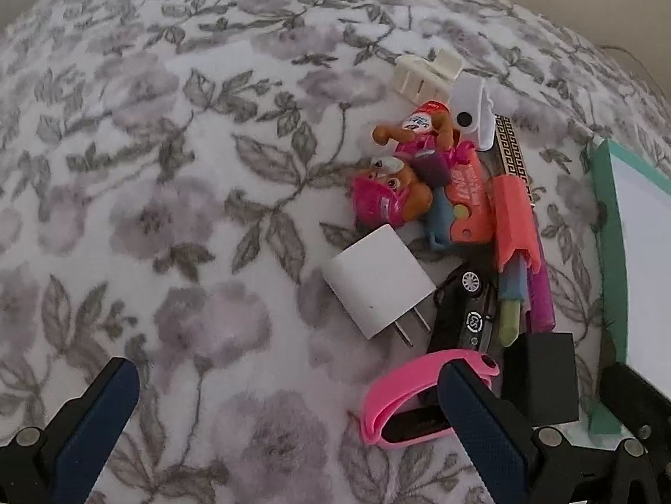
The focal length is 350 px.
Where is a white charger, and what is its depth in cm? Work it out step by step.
Location: (379, 281)
Endpoints: (351, 317), (421, 267)
Size in pixels = √((421 − 351)² + (317 − 267)²) = 86 px
Physical size ≈ 4.3 cm
Distance = focal length × physical size ÷ size in pixels = 350 × 4.3 ÷ 86 = 17.5 cm
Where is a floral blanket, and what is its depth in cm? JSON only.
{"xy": [132, 176], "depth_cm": 22.8}
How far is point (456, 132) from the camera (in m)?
0.185
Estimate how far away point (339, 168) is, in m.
0.222
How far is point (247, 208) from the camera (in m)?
0.213
